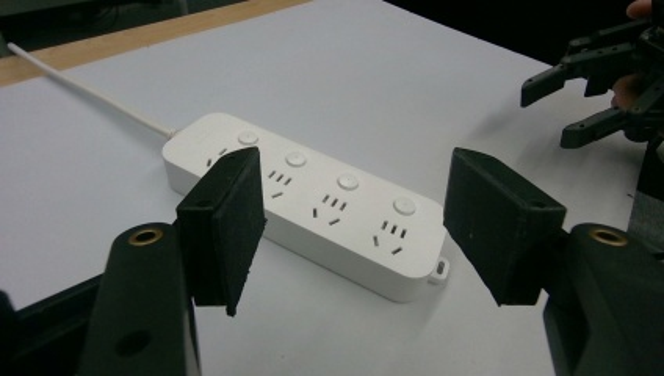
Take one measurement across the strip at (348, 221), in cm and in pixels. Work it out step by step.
Physical span: about 21.7 cm
Edge pixels: (167, 141), (449, 266)
Span in pixels = sqrt((449 - 167)^2 + (266 - 141)^2) = 308 px
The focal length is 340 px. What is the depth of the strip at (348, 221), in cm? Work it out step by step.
Distance from the camera = focal length * physical span / span in pixels = 340 * 21.7 / 308 = 24.0 cm
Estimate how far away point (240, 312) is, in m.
0.200
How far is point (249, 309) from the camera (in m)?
0.202
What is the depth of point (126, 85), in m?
0.340
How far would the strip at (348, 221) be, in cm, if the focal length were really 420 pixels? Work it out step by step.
Distance from the camera = focal length * physical span / span in pixels = 420 * 21.7 / 308 = 29.6 cm
